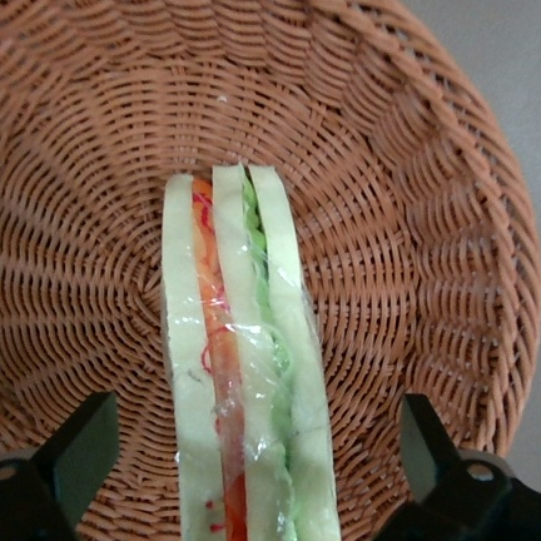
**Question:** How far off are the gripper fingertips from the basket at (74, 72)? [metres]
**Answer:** 0.164

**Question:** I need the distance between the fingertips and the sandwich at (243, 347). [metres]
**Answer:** 0.023

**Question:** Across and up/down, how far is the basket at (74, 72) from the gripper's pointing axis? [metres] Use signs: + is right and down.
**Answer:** -0.087, -0.120

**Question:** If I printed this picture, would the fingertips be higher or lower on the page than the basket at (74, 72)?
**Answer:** lower

